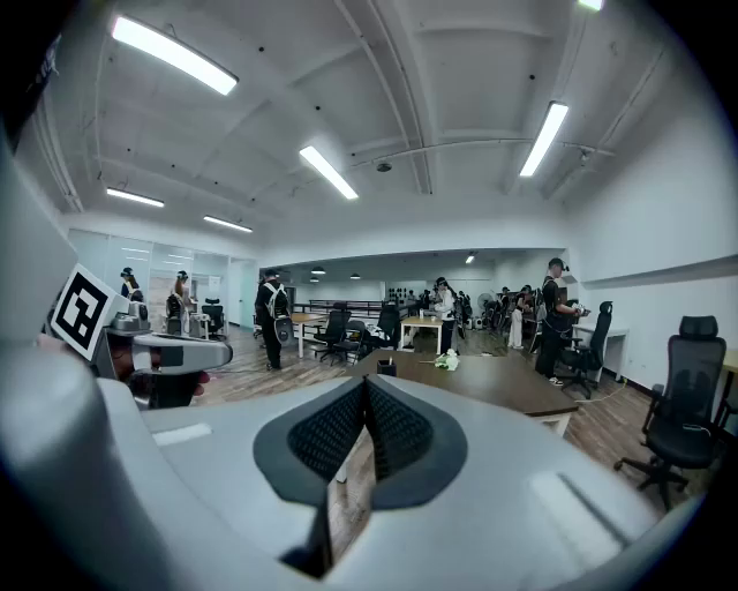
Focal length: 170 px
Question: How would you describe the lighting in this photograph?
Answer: The room is lit by bright, elongated ceiling lights that cast a cool white light.

Question: Estimate the distance between the camera and the spot at 388,367. Answer in feet. Round it. Just the number.
Answer: 3

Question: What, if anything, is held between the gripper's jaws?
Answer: Nothing

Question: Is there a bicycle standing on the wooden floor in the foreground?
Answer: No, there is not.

Question: the spot at 393,176 vs the spot at 310,204, which is further away
Answer: spot at 310,204

Question: Tell which is farther away: the spot at 400,319 or the spot at 232,248.
Answer: spot at 232,248

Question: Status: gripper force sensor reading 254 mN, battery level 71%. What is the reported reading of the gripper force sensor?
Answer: 254 mN

